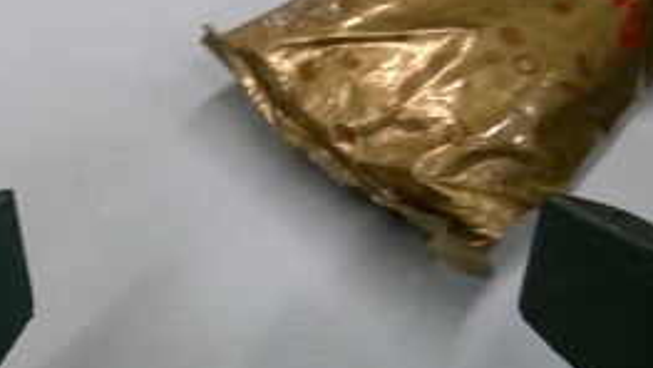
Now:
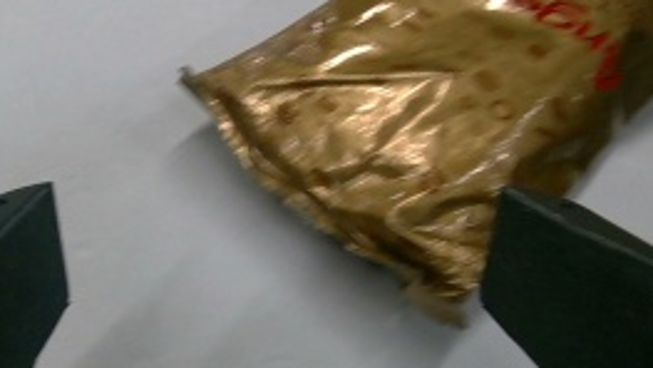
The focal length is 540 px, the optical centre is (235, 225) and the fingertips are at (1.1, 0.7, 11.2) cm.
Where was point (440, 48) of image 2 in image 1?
[463, 5]
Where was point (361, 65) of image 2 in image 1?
[383, 23]
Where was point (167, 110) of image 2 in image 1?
[190, 69]
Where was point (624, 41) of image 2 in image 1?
out of view
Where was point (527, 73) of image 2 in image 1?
[551, 28]
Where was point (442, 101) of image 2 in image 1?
[466, 56]
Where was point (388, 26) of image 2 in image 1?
out of view
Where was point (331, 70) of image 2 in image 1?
[353, 28]
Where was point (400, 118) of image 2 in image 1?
[424, 73]
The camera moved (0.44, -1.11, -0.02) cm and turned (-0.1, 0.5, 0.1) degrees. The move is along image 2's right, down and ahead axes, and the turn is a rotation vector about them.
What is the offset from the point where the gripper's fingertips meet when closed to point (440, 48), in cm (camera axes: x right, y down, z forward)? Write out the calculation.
Match in image 1: (463, 5)
Lens distortion: small
With the camera's turn undone = (463, 5) rotated by (0.1, -0.5, -0.1) degrees = (457, 4)
Shift in y = 4 - 48 = -44 px
Pixels from centre = 4 - 225 = -221 px
Depth = (focal length * move down - pixels from centre * move ahead) / shift = (540 * (-1.11) - (-221) * (-0.02)) / (-44) = (-599.4 - 4.42) / (-44) = -603.82 / (-44) = 13.7 cm
Right of the camera = (x - centre x) * depth / focal length = (440 - 235) * 13.7 / 540 = 5.2 cm
Down from the camera = (y - centre y) * depth / focal length = (48 - 225) * 13.7 / 540 = -4.5 cm
Offset = (right, down, depth) - fingertips = (5.2, -4.5, 13.7) - (1.1, 0.7, 11.2) = (4.1, -5.2, 2.5) cm
Would closing now pinch that exact spot? no
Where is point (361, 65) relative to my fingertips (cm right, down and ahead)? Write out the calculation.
Match in image 1: (383, 23)
Lens distortion: small
With the camera's turn undone = (383, 23) rotated by (0.1, -0.5, -0.1) degrees = (378, 22)
Shift in y = 22 - 65 = -43 px
Pixels from centre = 22 - 225 = -203 px
Depth = (focal length * move down - pixels from centre * move ahead) / shift = (540 * (-1.11) - (-203) * (-0.02)) / (-43) = (-599.4 - 4.06) / (-43) = -603.46 / (-43) = 14.0 cm
Right of the camera = (x - centre x) * depth / focal length = (361 - 235) * 14.0 / 540 = 3.3 cm
Down from the camera = (y - centre y) * depth / focal length = (65 - 225) * 14.0 / 540 = -4.1 cm
Offset = (right, down, depth) - fingertips = (3.3, -4.1, 14.0) - (1.1, 0.7, 11.2) = (2.2, -4.8, 2.8) cm
Would closing now pinch that exact spot? no
